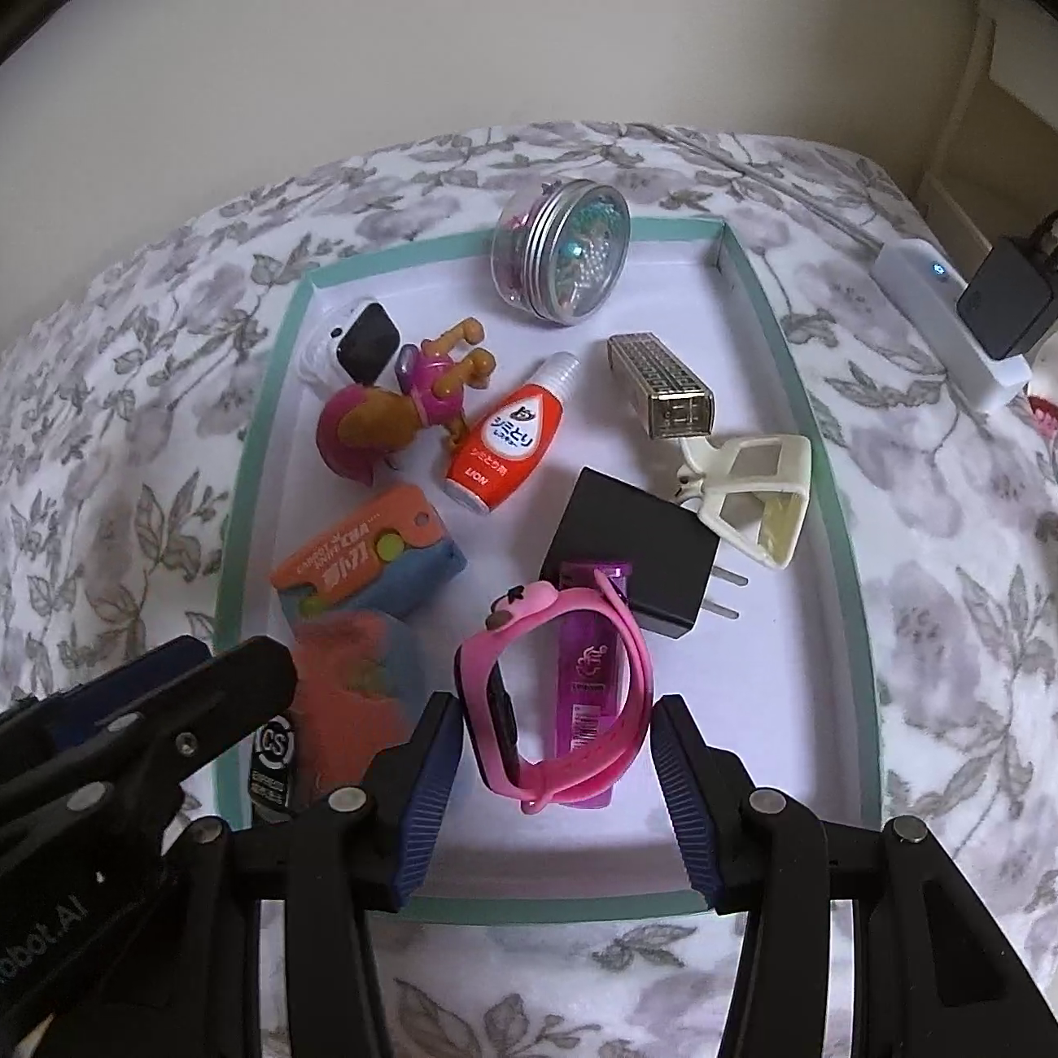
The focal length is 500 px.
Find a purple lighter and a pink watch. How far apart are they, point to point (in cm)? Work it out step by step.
Purple lighter: at (589, 659), depth ≈ 14.1 cm
Pink watch: at (584, 773), depth ≈ 12.2 cm
Difference across the image ≈ 2.7 cm
Depth difference = 14.1 - 12.2 = 1.9 cm
Distance = √(difference across the image² + depth difference²) = √(2.7² + 1.9²) = 3.3 cm
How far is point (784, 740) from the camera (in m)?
0.159
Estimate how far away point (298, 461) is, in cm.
21.0
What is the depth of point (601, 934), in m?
0.144
